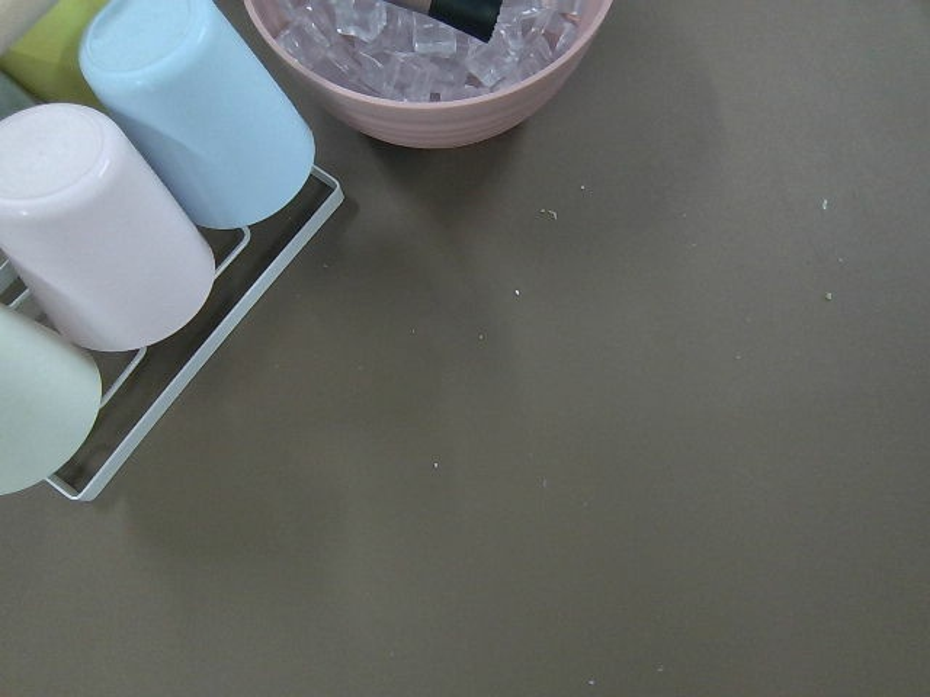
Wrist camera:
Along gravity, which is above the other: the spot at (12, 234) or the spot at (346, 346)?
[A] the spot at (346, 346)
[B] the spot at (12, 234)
[B] the spot at (12, 234)
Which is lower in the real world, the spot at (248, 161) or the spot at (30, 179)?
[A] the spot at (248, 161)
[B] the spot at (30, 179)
[A] the spot at (248, 161)
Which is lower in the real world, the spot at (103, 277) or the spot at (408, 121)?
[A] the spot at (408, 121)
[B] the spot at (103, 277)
[A] the spot at (408, 121)
